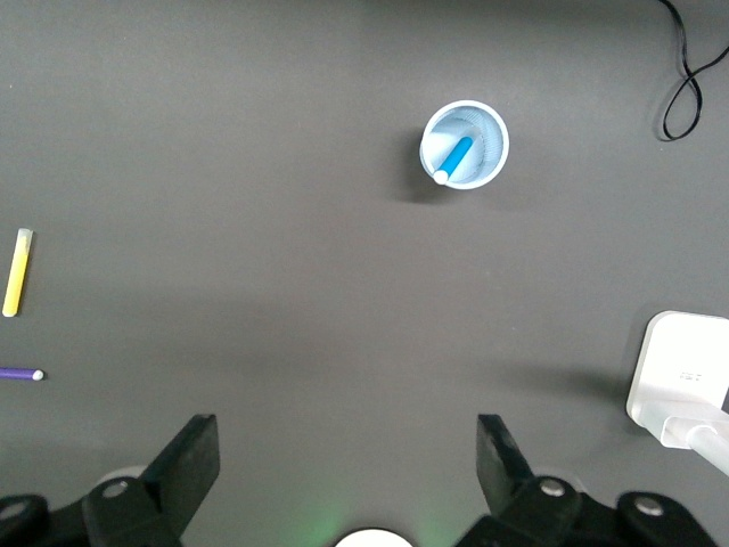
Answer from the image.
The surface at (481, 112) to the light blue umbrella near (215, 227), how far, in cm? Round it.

This image doesn't seem to have a light blue umbrella in it.

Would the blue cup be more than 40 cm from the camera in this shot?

yes

